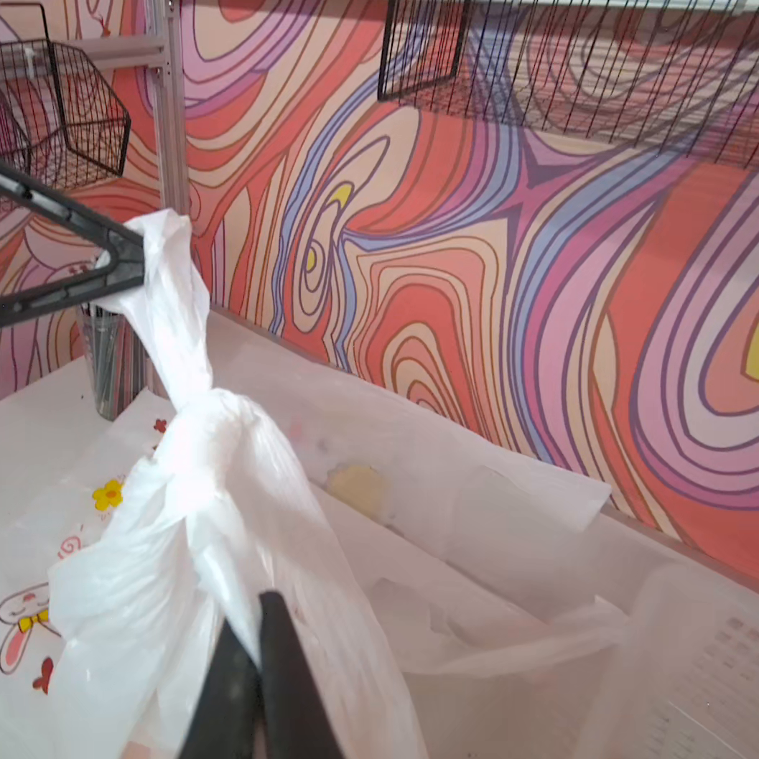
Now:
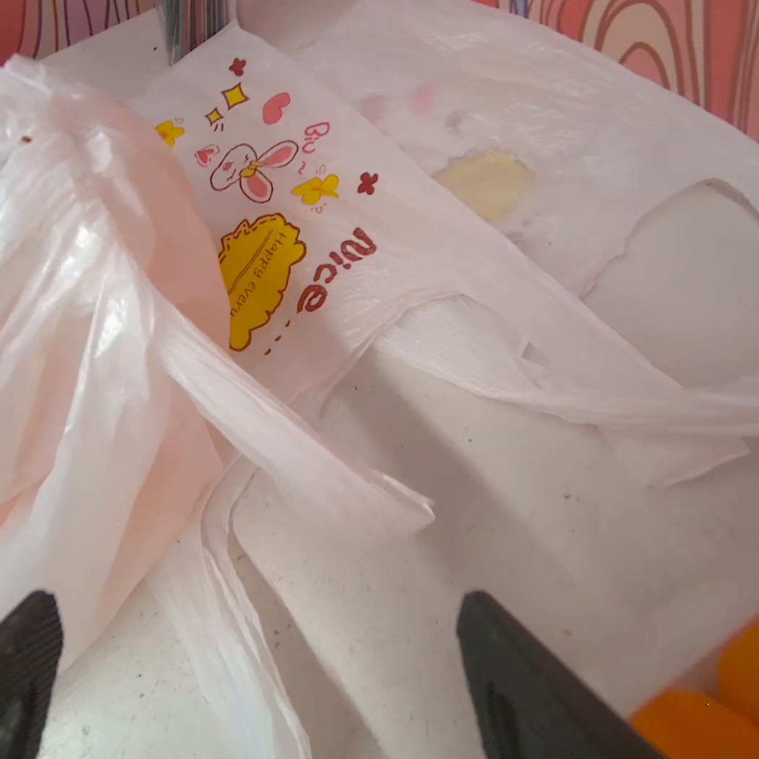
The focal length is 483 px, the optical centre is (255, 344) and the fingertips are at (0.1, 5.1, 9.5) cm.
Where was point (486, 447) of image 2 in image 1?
[421, 721]
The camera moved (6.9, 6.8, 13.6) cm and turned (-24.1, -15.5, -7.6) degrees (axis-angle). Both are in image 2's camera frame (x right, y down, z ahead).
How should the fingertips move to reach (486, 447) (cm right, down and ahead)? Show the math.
In image 1: (421, 721)
Lens distortion: small, but non-square pixels can throw off triangulation
Estimated depth ~ 27.7 cm
Right of the camera ~ 13.3 cm
Down from the camera ~ 5.6 cm
Offset = (right, down, depth) - fingertips = (13.3, 5.6, 27.7) - (0.1, 5.1, 9.5) = (13.2, 0.5, 18.2) cm
Between the fingers? no
